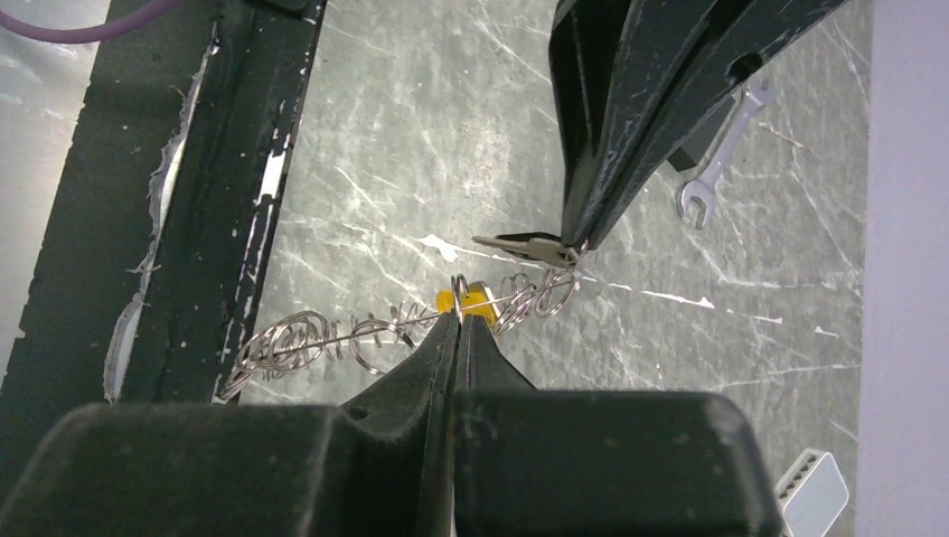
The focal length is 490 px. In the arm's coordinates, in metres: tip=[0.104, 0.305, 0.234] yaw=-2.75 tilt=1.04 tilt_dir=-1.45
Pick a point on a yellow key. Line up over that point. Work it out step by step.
Yellow key: pixel (476, 299)
Going straight down, the gripper lands at: (348, 323)
Error right in the image ≈ 0.099 m
Error up in the image ≈ 0.019 m
Image right, in the arm's axes = (cos(yaw), sin(yaw)) = (cos(-2.75), sin(-2.75)) = (-0.924, -0.382)
Image up, in the arm's axes = (-sin(yaw), cos(yaw)) = (0.382, -0.924)
Move = error right · image right + error up · image up = 0.099 · (-0.924, -0.382) + 0.019 · (0.382, -0.924) = (-0.084, -0.055) m
New position = tip + move = (0.104, 0.305) + (-0.084, -0.055) = (0.020, 0.250) m
Distance to move = √((-0.084)² + (-0.055)²) = 0.100 m
Lined up before the move (within 0.02 m)? 0.100 ≥ 0.02, so no
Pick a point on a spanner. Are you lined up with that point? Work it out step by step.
Spanner: pixel (696, 190)
Going straight down, the gripper lands at: (348, 323)
Error right in the image ≈ 0.345 m
Error up in the image ≈ 0.136 m
Image right, in the arm's axes = (cos(yaw), sin(yaw)) = (cos(-2.75), sin(-2.75)) = (-0.924, -0.382)
Image up, in the arm's axes = (-sin(yaw), cos(yaw)) = (0.382, -0.924)
Move = error right · image right + error up · image up = 0.345 · (-0.924, -0.382) + 0.136 · (0.382, -0.924) = (-0.267, -0.257) m
New position = tip + move = (0.104, 0.305) + (-0.267, -0.257) = (-0.163, 0.048) m
Distance to move = √((-0.267)² + (-0.257)²) = 0.371 m
Lined up (within 0.02 m)? 0.371 ≥ 0.02, so no
